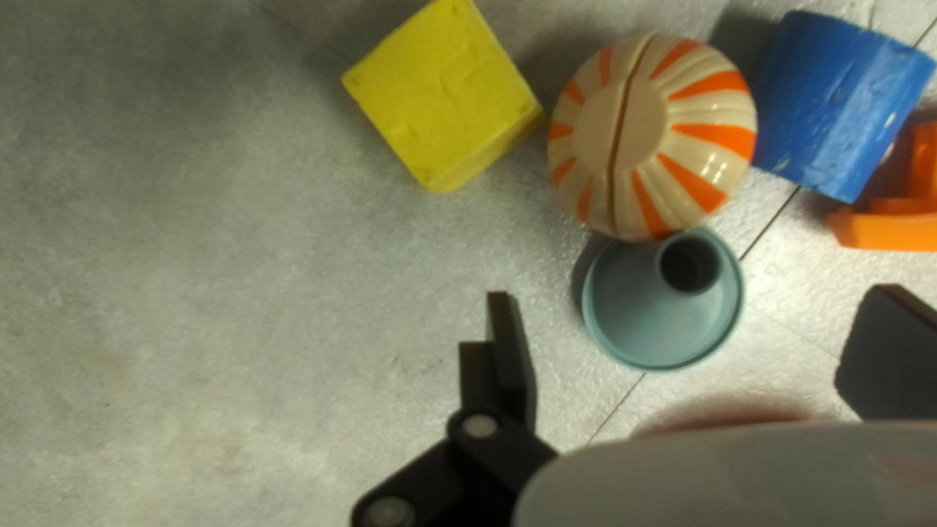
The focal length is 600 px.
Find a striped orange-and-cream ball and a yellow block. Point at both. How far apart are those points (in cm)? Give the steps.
Striped orange-and-cream ball: pixel (653, 129), depth ≈ 14.4 cm
Yellow block: pixel (439, 90), depth ≈ 15.9 cm
Gap in the image plane ≈ 5.4 cm
Depth gap = 15.9 − 14.4 = 1.5 cm
Straight-line distance = √(gap in the image plane² + depth gap²) = √(5.4² + 1.5²) = 5.6 cm
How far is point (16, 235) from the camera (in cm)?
20.7
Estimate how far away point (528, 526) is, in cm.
7.3
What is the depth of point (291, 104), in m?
0.19
